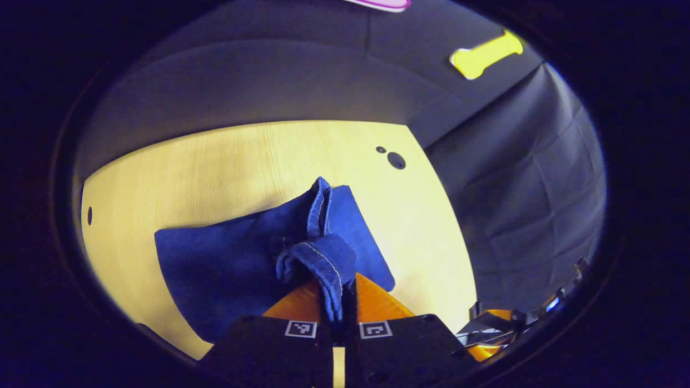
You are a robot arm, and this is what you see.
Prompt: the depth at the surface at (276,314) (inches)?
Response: It's 2.5 in away.

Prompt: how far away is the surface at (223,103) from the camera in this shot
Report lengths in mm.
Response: It's 147 mm away.

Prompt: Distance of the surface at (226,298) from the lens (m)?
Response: Around 0.119 m.

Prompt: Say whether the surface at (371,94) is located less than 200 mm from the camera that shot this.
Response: no

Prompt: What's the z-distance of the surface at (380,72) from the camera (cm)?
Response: That's 18.5 cm.

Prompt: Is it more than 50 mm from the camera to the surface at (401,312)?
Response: yes

